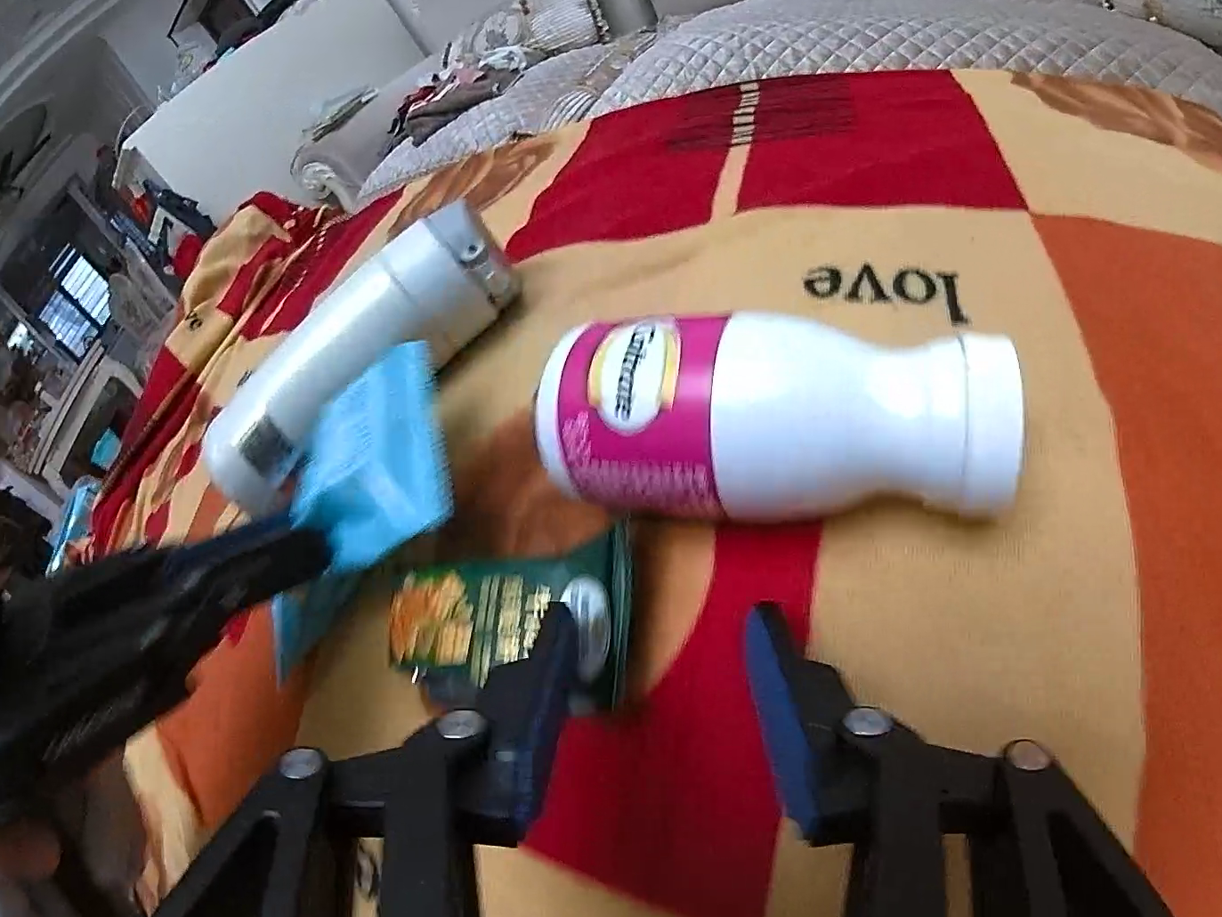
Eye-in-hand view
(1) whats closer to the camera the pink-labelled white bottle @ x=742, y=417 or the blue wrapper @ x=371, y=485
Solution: The pink-labelled white bottle.
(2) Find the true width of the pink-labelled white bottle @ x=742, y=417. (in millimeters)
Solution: 46 millimeters.
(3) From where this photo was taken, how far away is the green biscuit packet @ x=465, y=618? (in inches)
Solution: 5.4 inches.
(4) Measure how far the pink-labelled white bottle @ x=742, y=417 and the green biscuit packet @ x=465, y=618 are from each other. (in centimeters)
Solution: 8.9 centimeters.
